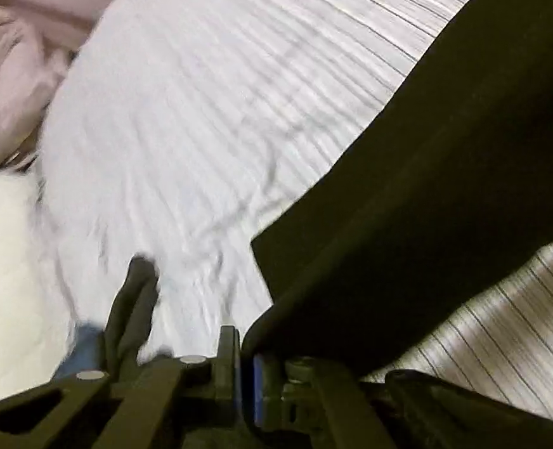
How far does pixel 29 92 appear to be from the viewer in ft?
3.555

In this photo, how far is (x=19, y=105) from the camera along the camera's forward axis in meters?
1.079

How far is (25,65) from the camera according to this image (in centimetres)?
111.7

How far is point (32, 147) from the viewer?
1.135m

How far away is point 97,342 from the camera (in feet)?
1.798
